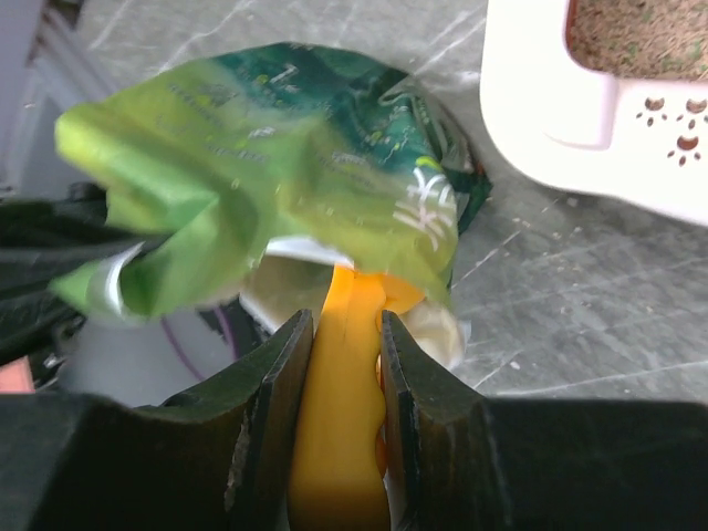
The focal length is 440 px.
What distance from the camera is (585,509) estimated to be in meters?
0.029

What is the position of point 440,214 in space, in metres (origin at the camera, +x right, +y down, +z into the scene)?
(0.038, -0.024, 0.213)

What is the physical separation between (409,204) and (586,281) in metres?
0.191

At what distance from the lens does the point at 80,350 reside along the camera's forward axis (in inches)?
26.20

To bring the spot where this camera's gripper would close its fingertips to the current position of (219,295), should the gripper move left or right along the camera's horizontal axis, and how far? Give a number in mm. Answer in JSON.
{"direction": "left", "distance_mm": 52}

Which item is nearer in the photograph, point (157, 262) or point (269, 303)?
point (157, 262)

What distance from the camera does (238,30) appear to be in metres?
0.405

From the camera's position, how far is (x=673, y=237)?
0.965 ft

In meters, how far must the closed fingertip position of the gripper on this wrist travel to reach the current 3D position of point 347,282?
0.015

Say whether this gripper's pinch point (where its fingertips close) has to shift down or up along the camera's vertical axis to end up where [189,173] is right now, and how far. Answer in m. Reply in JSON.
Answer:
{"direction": "up", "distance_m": 0.057}

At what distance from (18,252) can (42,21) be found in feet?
1.732

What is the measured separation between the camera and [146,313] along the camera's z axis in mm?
164

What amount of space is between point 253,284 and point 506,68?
0.523 feet

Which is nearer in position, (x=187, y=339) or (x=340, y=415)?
(x=340, y=415)

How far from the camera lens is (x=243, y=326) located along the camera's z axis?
491mm

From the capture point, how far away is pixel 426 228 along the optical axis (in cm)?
20.1

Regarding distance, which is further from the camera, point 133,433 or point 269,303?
point 269,303

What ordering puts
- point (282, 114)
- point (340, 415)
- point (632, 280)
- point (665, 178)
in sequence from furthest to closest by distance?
point (632, 280) > point (282, 114) > point (665, 178) > point (340, 415)

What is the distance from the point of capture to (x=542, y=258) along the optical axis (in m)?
0.336

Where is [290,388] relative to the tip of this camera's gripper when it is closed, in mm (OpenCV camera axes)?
(-11, 10, -52)

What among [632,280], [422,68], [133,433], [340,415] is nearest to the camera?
[133,433]

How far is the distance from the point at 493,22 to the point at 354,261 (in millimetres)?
141

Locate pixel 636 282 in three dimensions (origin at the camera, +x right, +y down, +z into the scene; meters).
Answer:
(0.198, 0.014, 0.311)

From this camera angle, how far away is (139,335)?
1.923ft

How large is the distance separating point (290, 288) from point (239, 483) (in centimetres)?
14.6

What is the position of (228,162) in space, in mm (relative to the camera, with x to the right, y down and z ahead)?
(-62, -47, 201)

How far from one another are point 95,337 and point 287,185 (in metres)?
0.587
